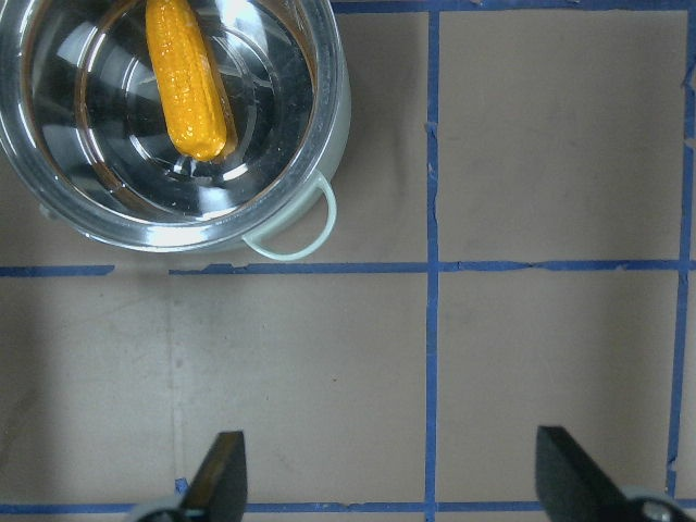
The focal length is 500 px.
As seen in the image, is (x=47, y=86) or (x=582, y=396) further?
(x=582, y=396)

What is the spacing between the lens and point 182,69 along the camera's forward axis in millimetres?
375

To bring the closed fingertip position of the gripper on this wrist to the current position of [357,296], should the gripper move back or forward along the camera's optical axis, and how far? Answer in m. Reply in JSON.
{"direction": "forward", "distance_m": 0.312}

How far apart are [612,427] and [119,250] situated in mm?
498

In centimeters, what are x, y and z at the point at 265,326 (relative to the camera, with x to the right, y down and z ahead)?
(-8.4, 6.5, 47.5)

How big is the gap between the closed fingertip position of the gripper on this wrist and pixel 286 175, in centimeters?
22.8

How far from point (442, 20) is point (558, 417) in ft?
1.264

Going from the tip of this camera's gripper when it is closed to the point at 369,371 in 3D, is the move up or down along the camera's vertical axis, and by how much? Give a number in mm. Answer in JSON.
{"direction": "down", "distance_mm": 48}

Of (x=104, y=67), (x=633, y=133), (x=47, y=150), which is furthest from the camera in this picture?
(x=633, y=133)

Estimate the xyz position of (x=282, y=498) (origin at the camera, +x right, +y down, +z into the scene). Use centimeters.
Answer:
(-7.0, 23.5, 48.8)

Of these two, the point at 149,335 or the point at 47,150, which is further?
the point at 149,335

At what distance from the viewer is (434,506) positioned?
0.488 metres

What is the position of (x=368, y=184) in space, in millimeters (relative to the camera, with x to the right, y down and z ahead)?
(12, -68, 463)

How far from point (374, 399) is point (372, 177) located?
0.210 metres

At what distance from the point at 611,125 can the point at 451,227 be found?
6.75 inches

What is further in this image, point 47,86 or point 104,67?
point 104,67

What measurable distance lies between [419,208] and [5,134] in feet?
1.057

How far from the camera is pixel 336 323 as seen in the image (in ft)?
1.555

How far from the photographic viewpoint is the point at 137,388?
480 mm

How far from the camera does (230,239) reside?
34.5 cm

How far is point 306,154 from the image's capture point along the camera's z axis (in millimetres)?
344

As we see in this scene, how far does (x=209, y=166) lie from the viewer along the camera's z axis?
42.6 centimetres

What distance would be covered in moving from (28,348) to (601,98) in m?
0.584

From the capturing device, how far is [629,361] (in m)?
0.475

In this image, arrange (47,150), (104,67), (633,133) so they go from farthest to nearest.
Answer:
(633,133), (104,67), (47,150)

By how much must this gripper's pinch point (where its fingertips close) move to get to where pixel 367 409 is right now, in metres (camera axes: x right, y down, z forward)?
(0.001, 0.085, 0.321)

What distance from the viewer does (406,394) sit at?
47.9 centimetres
